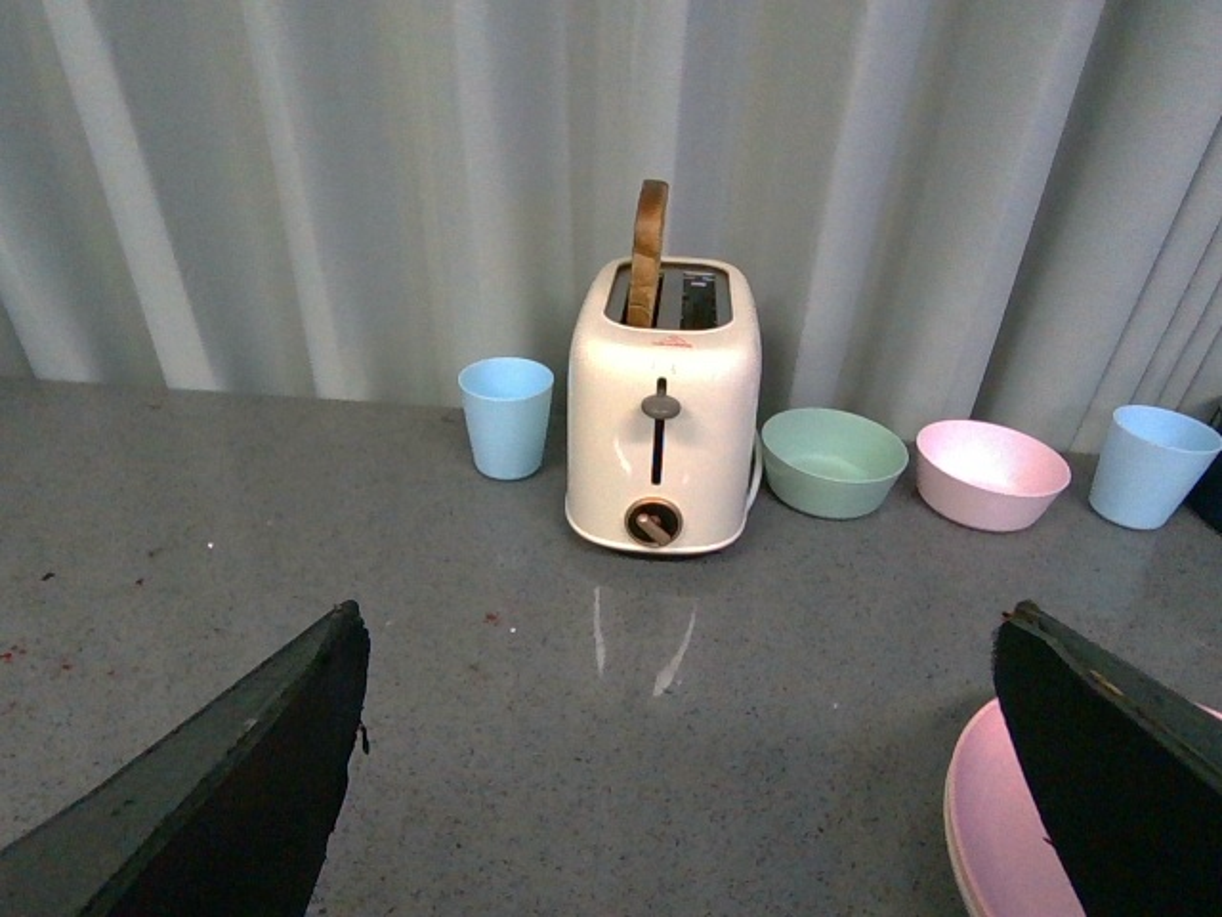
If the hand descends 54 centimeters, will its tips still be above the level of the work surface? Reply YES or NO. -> NO
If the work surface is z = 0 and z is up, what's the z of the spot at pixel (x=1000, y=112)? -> Relative to the work surface, the height of the spot at pixel (x=1000, y=112) is 29.2 centimeters.
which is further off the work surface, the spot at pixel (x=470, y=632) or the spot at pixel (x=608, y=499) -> The one that's higher is the spot at pixel (x=608, y=499).
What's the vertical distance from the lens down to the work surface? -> The lens's height over the work surface is 34.1 centimeters.
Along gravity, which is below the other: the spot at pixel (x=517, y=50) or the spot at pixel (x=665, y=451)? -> The one that's lower is the spot at pixel (x=665, y=451).
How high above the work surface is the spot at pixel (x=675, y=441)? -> Relative to the work surface, the height of the spot at pixel (x=675, y=441) is 11.0 centimeters.
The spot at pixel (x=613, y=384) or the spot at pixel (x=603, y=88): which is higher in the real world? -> The one that's higher is the spot at pixel (x=603, y=88).
